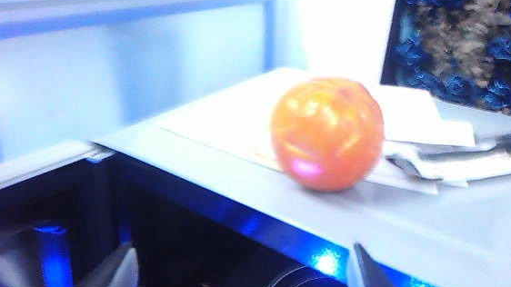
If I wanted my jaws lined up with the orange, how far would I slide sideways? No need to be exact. right: 3 centimetres
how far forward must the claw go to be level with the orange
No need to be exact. about 13 centimetres
